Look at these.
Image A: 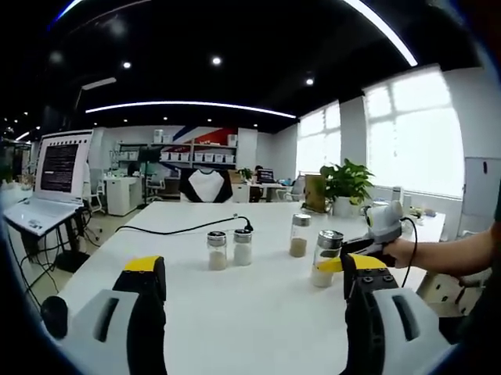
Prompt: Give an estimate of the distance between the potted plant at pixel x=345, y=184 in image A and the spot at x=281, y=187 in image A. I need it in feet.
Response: 7.9 ft

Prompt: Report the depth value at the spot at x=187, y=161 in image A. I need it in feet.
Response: 15.8 ft

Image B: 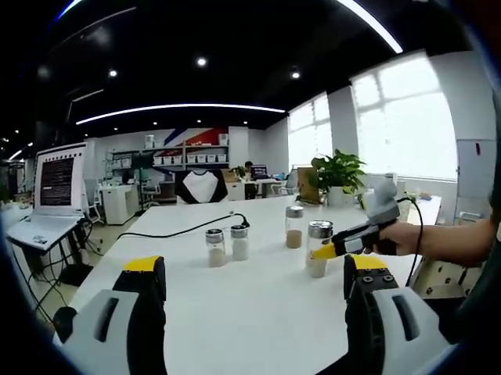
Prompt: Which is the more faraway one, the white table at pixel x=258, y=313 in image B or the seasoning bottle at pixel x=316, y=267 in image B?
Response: the seasoning bottle

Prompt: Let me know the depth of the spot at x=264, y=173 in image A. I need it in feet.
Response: 11.7 ft

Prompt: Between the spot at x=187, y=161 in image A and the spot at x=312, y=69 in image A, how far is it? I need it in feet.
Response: 14.0 ft

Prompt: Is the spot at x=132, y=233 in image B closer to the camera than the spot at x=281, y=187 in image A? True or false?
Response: true

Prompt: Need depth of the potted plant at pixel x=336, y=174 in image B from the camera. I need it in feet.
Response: 3.0 ft

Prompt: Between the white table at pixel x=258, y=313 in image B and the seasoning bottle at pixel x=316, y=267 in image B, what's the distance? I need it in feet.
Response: 0.5 ft

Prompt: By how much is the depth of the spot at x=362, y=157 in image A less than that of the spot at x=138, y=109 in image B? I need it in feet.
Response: 1.2 ft

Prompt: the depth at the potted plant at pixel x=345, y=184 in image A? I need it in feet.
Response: 2.9 ft

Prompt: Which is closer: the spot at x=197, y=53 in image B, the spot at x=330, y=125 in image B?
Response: the spot at x=197, y=53 in image B

